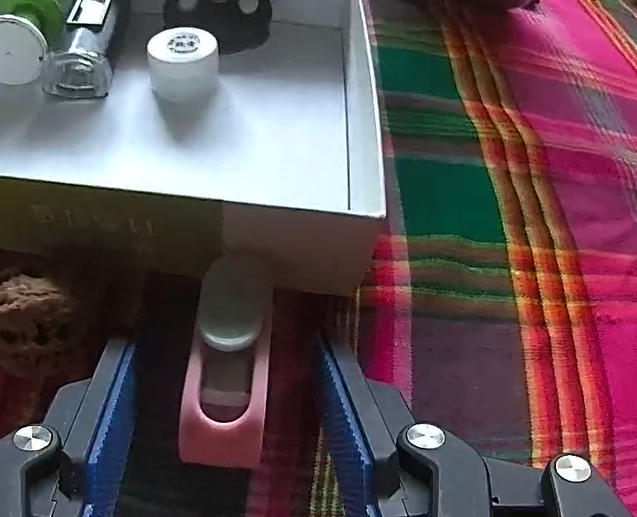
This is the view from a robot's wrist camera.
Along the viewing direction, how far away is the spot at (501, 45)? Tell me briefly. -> The camera is 0.243 m from the spot at (501, 45).
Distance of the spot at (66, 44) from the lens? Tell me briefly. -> The depth is 0.162 m.
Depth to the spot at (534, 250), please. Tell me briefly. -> The depth is 0.165 m.
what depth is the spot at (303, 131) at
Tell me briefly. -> 0.179 m.
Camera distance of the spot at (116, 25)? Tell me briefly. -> Maybe 0.183 m.
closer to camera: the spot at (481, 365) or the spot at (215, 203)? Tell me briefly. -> the spot at (215, 203)
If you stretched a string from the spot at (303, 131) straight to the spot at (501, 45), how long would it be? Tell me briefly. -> About 0.140 m.
